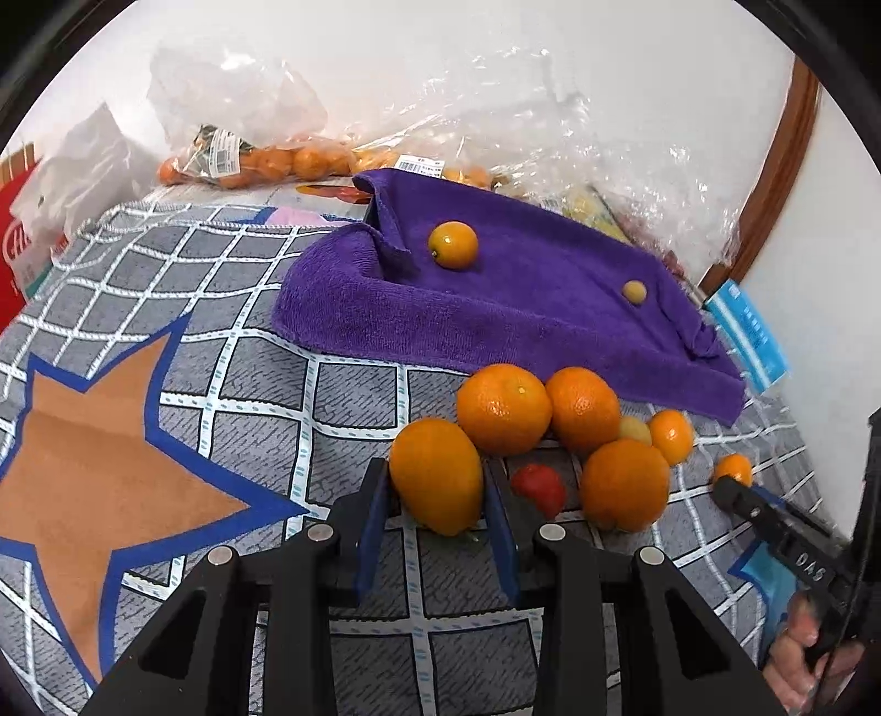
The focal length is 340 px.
### To keep a napkin apart from the oval orange fruit located at 625,478, which side of the photo, left or right, should it be placed on?
Left

### Suppose the picture is spun 180°: on which side of the yellow fruit located at 435,471 does the oval orange fruit located at 625,478 land, left or right?
Left

